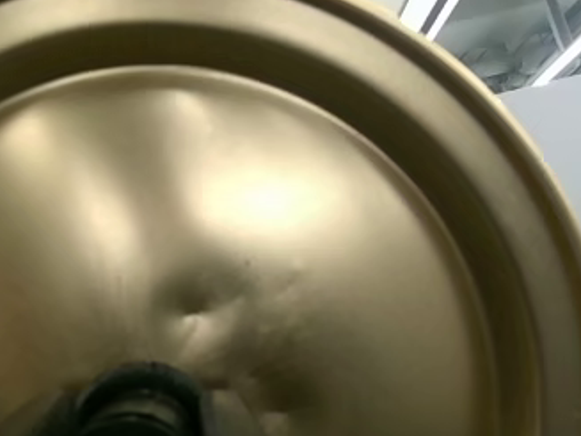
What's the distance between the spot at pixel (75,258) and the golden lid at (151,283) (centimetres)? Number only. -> 1.8
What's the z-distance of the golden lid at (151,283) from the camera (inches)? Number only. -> 5.9
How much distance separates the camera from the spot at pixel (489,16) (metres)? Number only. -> 4.097
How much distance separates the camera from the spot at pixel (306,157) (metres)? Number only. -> 0.158
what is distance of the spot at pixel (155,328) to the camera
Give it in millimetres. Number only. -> 148
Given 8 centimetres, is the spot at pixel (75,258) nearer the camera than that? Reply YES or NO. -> NO.
